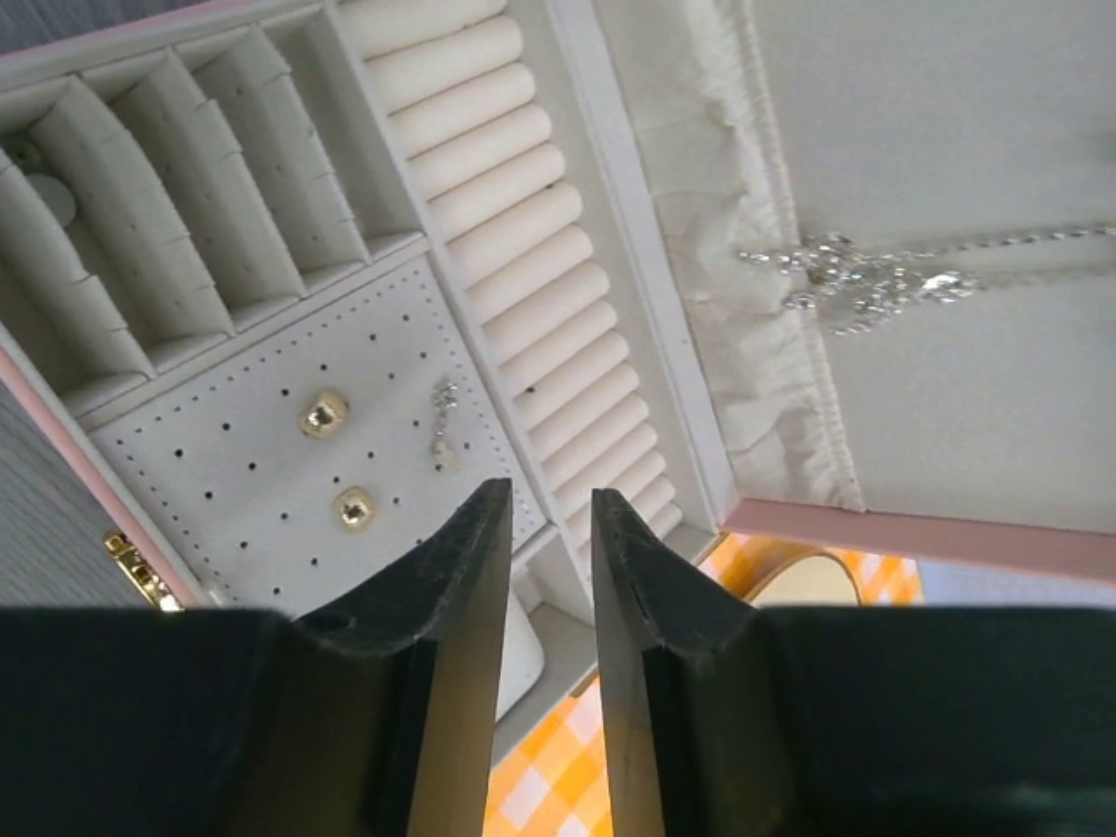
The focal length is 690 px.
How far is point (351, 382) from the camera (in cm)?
18.5
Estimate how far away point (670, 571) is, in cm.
9.4
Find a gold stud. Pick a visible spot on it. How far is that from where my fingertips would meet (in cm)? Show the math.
Where the fingertips would meet: at (547, 500), depth ≈ 14.9 cm
Gold stud: at (326, 414), depth ≈ 18.0 cm
Forward = object depth - fingertip depth = 18.0 - 14.9 = 3.1 cm
Right of the fingertips ≈ -5.9 cm
Down from the fingertips ≈ -1.9 cm
Total distance = √(forward² + right² + down²) = √(3.1² + (-5.9)² + (-1.9)²) = 6.9 cm
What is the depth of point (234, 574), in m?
0.170
